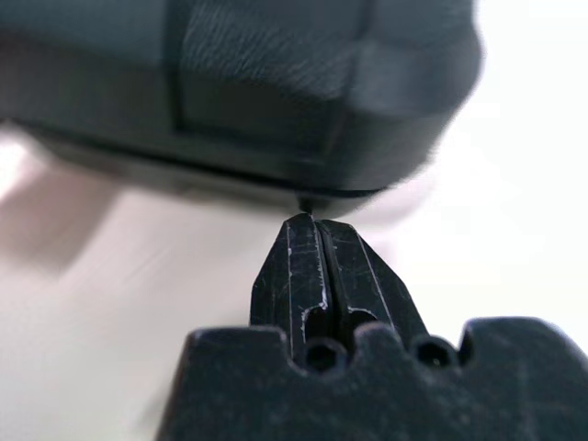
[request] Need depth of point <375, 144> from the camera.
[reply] 0.076 m
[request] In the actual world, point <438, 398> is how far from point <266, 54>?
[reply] 0.065 m
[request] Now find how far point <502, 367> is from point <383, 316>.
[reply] 0.020 m
